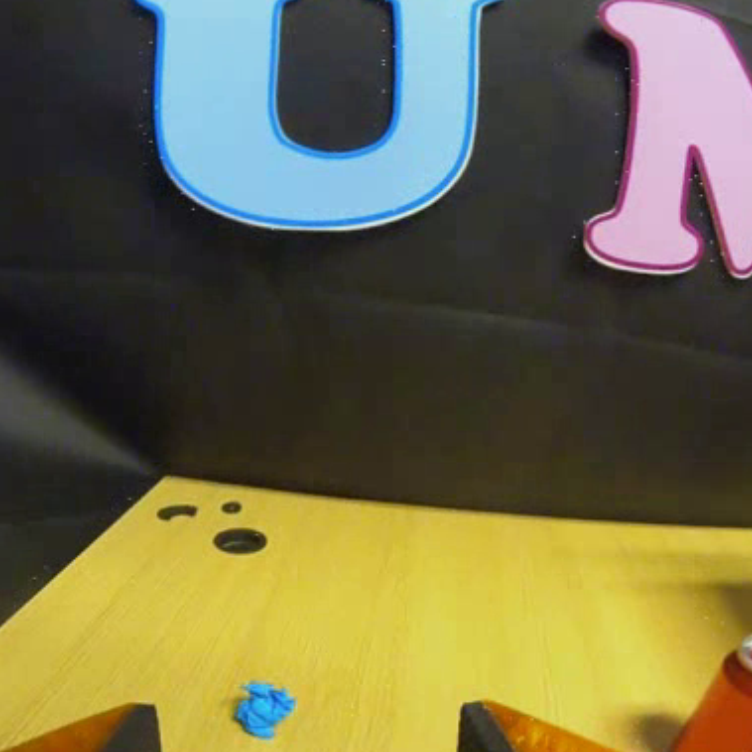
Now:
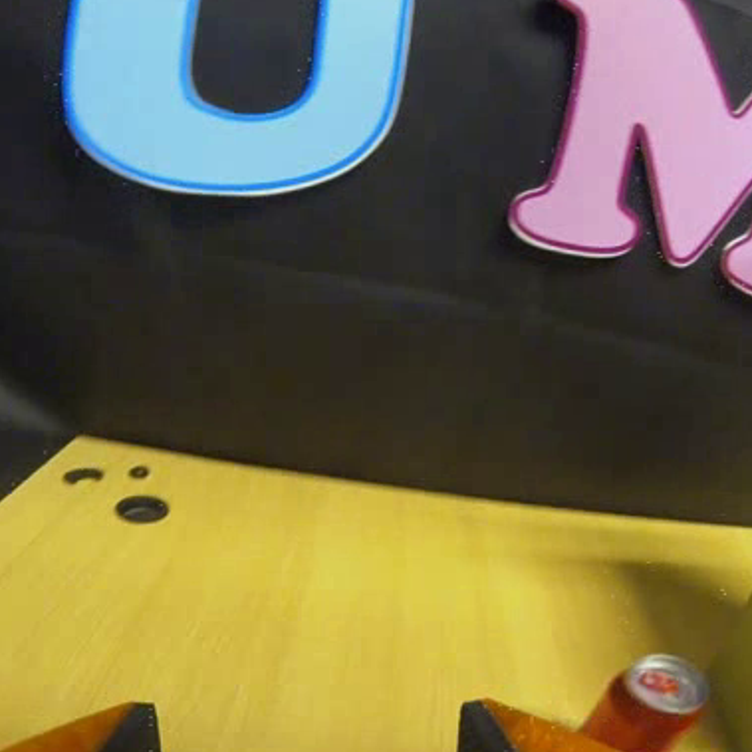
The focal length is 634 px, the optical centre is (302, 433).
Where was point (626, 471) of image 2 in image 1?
[704, 481]
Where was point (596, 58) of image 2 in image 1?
[648, 85]
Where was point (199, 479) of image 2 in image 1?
[292, 511]
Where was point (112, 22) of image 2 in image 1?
[197, 65]
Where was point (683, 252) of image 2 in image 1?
[743, 264]
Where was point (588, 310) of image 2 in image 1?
[660, 326]
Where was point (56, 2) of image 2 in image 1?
[140, 45]
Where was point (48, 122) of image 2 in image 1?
[140, 163]
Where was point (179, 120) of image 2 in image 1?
[270, 158]
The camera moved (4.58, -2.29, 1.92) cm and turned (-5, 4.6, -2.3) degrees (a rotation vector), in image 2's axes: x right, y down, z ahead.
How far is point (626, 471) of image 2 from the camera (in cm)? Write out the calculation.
Match in image 1: (704, 481)
Lens distortion: too large to triangulate
Estimated depth ≈ 62.5 cm
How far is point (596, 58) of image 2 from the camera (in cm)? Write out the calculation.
Match in image 1: (648, 85)
Lens distortion: too large to triangulate
Estimated depth ≈ 39.8 cm
